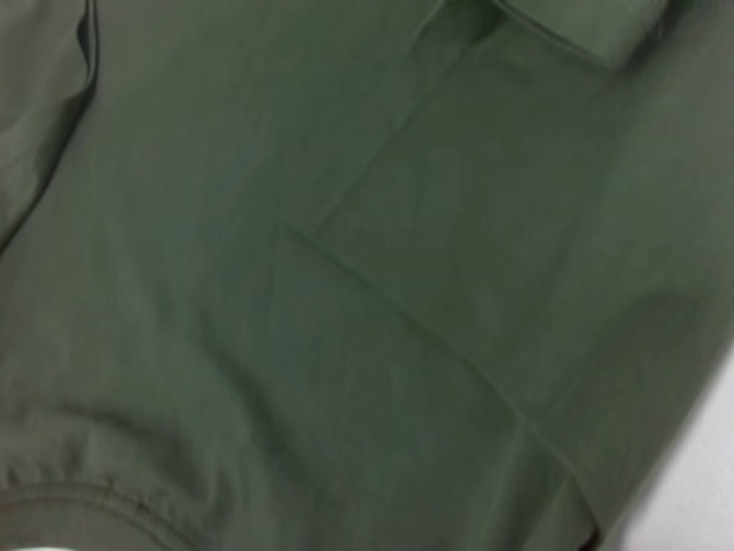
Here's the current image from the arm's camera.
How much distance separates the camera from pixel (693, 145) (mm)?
203

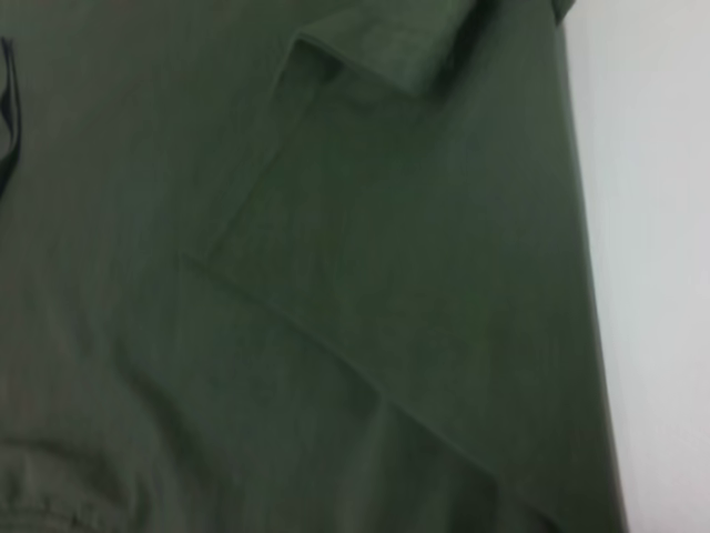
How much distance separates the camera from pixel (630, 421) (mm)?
193

